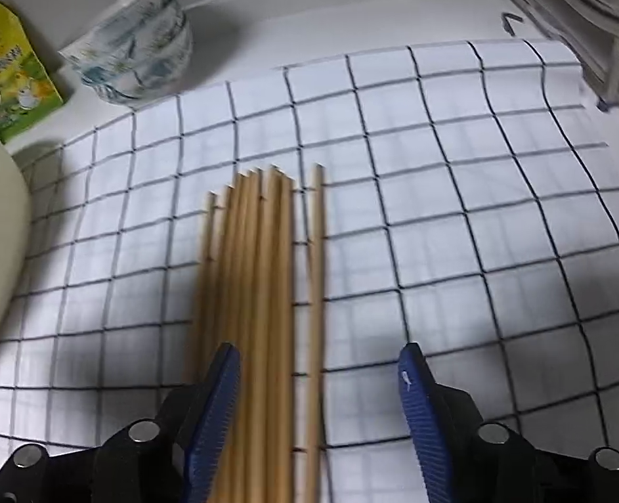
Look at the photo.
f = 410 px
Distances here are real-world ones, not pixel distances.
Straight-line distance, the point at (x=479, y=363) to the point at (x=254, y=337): 12cm.
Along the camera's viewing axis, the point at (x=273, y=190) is 26cm out.
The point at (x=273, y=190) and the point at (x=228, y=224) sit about 4cm from each other.
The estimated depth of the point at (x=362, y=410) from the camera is 18cm.
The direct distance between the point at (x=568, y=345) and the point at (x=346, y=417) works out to 12cm.
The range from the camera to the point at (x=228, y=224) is 25cm.
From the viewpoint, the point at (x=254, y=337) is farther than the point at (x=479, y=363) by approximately 3cm.
